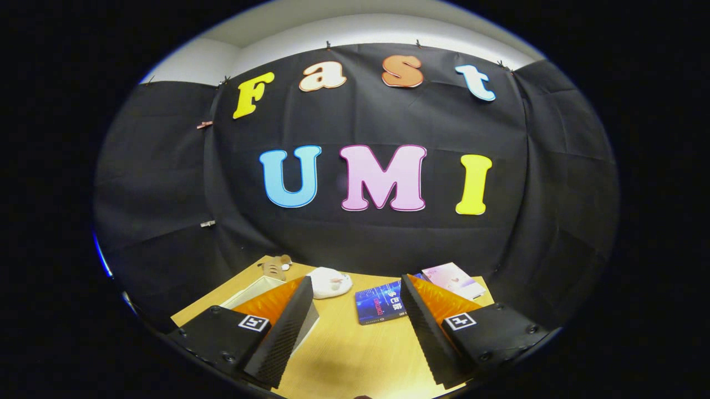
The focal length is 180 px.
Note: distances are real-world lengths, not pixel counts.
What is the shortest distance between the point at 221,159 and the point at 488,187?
5.017 ft

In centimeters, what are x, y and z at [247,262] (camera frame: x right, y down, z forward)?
(-77.4, 44.2, 103.5)

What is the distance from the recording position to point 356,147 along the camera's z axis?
0.75m

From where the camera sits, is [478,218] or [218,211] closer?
[478,218]

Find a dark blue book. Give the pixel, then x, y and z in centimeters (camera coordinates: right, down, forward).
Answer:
(380, 302), at (7.0, 37.3, 53.7)

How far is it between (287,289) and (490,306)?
13.9 cm

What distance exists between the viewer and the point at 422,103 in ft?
2.18

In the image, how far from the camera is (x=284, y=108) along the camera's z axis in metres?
0.76

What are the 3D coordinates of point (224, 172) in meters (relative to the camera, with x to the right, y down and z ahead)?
(-0.847, -0.247, 0.899)

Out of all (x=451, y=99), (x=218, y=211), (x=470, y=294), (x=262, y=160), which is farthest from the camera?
(x=218, y=211)

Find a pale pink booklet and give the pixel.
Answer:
[451, 280]

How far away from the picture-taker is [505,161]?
65.7 centimetres

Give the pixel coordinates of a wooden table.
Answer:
(344, 354)

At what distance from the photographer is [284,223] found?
90.5 cm

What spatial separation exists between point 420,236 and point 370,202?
297mm

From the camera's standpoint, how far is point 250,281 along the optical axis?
28.55 inches

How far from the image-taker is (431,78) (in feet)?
2.03

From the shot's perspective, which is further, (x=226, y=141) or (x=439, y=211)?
(x=226, y=141)

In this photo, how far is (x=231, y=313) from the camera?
0.06 m

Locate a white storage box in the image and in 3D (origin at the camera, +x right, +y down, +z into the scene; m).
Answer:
[252, 292], at (-0.365, 0.336, 0.473)

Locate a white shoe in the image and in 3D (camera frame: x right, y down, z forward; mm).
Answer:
(329, 282), at (-109, 311, 596)

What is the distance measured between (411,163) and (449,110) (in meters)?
0.36
